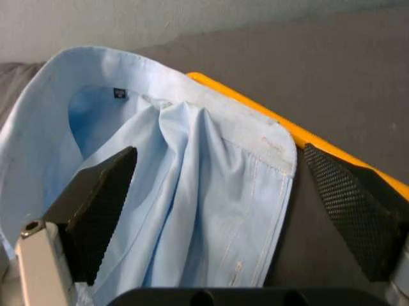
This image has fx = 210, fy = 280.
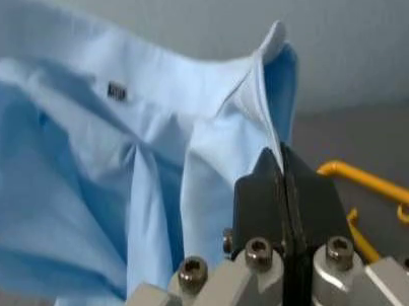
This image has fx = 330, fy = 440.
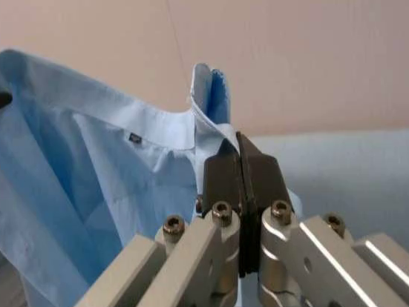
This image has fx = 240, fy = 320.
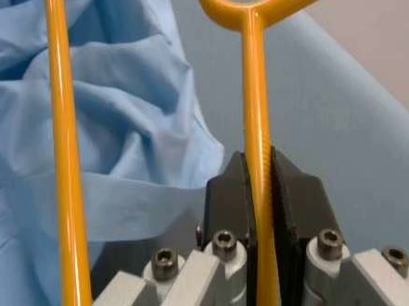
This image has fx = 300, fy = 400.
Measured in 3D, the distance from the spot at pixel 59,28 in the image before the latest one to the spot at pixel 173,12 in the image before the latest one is 45 cm.
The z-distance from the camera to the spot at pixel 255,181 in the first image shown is 16 cm.
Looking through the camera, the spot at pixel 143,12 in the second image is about 55 cm away.
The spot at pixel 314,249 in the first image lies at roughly 14 cm from the camera.
